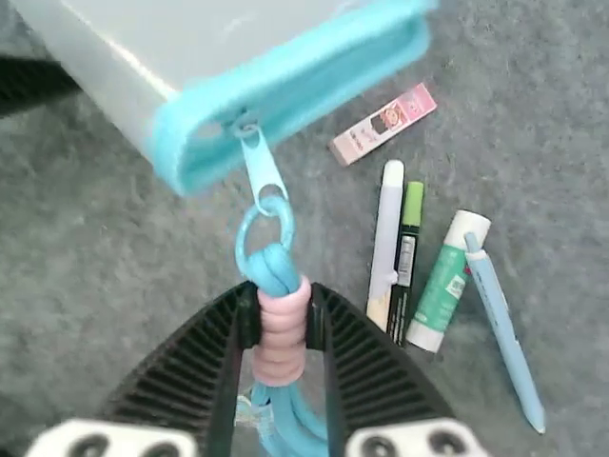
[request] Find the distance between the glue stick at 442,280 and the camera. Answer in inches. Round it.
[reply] 10 in
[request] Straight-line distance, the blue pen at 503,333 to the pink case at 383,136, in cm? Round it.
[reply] 13 cm
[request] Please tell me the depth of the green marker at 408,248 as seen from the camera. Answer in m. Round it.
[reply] 0.25 m
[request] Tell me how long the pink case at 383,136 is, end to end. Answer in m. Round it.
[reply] 0.06 m
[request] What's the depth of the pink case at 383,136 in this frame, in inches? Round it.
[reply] 9 in
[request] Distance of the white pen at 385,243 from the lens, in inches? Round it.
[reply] 10 in
